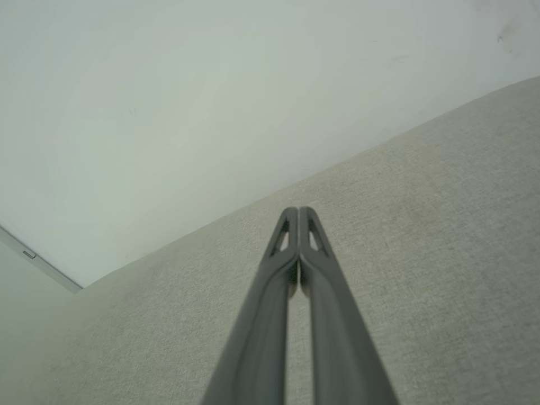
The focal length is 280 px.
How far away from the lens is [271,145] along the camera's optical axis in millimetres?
646

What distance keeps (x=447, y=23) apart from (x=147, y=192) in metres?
0.779

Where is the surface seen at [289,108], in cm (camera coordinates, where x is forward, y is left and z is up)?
(59.5, -4.2, 20.4)

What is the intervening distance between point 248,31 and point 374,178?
39.4 cm

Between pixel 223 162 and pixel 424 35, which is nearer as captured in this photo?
pixel 424 35

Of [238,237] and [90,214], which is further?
[90,214]

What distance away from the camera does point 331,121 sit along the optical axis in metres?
0.597

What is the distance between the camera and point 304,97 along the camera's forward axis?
57.9cm

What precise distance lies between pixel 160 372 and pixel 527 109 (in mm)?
490

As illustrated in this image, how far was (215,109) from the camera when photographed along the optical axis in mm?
618

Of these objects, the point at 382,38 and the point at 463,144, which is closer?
the point at 463,144

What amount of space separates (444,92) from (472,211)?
43.8cm

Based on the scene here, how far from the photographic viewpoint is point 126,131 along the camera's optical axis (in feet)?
2.220

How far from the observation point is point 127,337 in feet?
1.181

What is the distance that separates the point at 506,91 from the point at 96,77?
76.9cm

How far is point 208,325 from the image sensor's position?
0.953 feet

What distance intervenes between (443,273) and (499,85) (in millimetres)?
549

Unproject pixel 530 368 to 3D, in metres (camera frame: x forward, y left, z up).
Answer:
(0.129, -0.138, -0.089)

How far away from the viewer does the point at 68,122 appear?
26.91 inches

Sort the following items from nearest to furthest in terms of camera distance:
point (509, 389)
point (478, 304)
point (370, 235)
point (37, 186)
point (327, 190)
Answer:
1. point (509, 389)
2. point (478, 304)
3. point (370, 235)
4. point (327, 190)
5. point (37, 186)

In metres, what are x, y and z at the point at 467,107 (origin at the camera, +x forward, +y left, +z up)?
(0.387, -0.299, 0.145)

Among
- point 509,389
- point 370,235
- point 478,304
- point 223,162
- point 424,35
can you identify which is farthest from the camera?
point 223,162

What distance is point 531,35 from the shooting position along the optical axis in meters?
0.458
